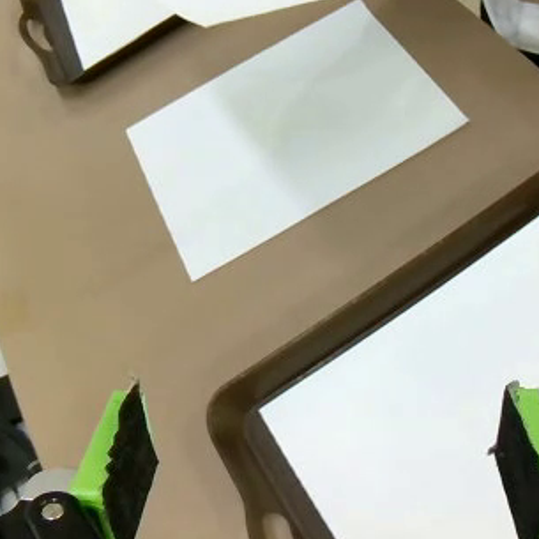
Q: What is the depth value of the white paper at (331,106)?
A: 625 mm.
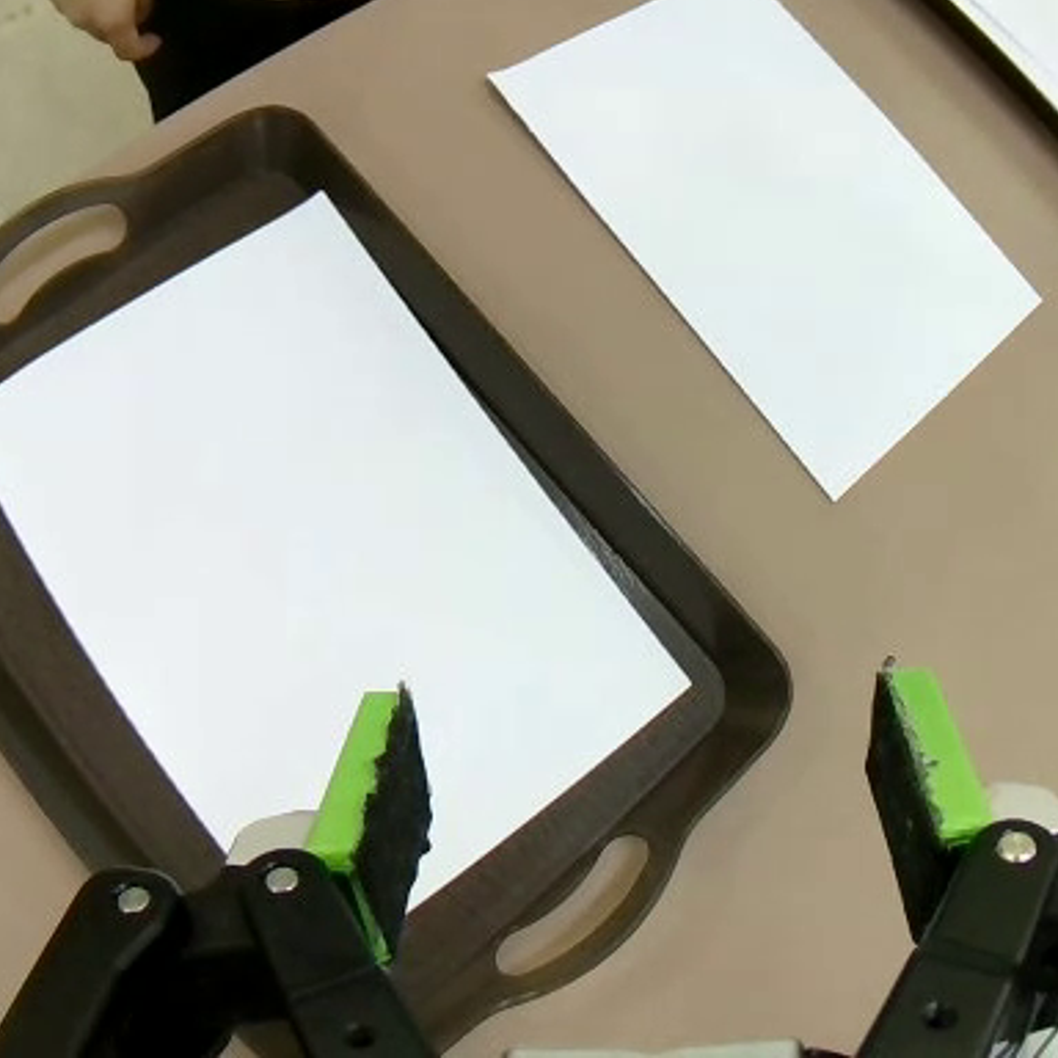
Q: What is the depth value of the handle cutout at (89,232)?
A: 439 mm.
